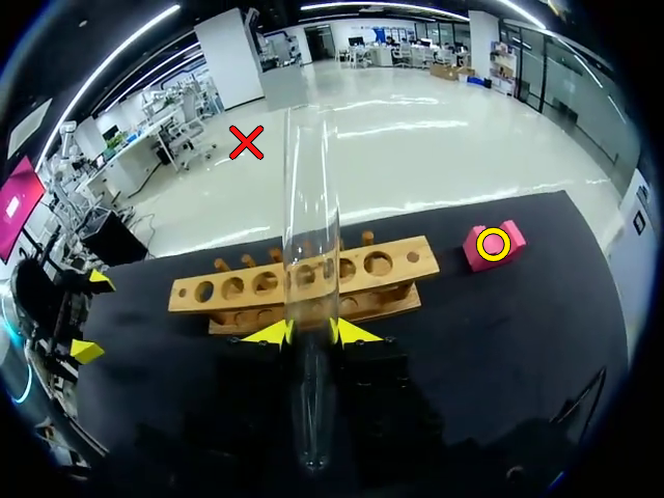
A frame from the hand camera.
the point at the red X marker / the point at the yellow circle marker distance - 2.8m
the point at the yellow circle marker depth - 0.2m
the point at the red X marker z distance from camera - 2.5m
